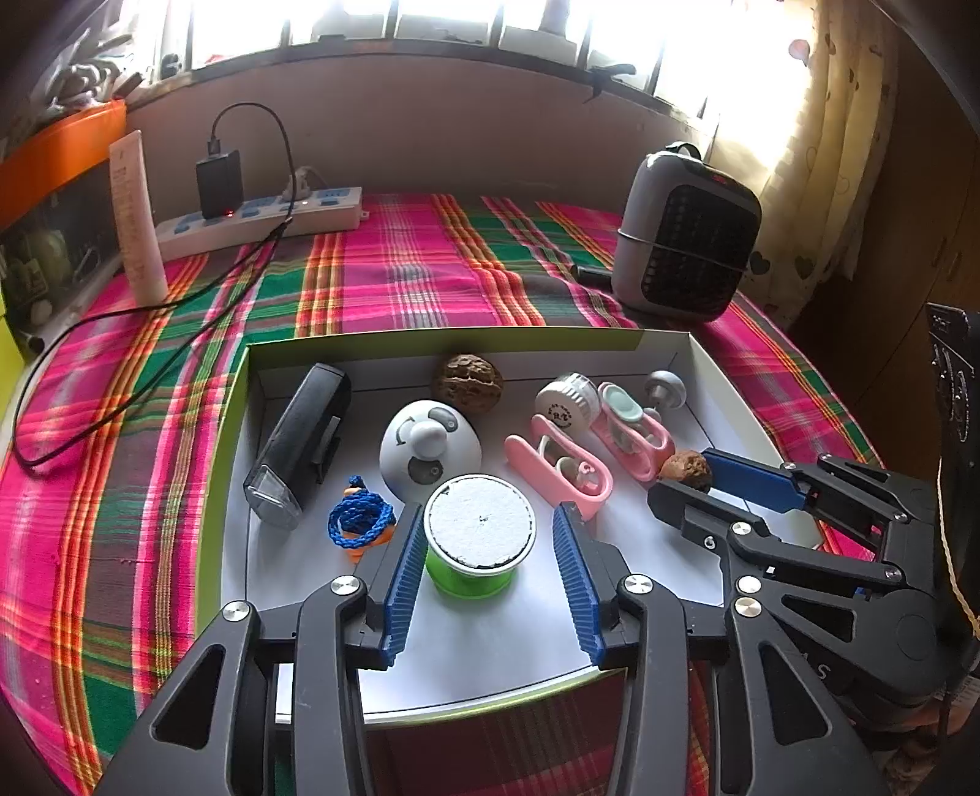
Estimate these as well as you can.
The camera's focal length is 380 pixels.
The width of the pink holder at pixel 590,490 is 25 millimeters.
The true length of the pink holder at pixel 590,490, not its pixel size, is 44 millimeters.
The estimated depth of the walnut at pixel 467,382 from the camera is 158 millimeters.
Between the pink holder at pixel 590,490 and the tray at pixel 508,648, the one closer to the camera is the tray.
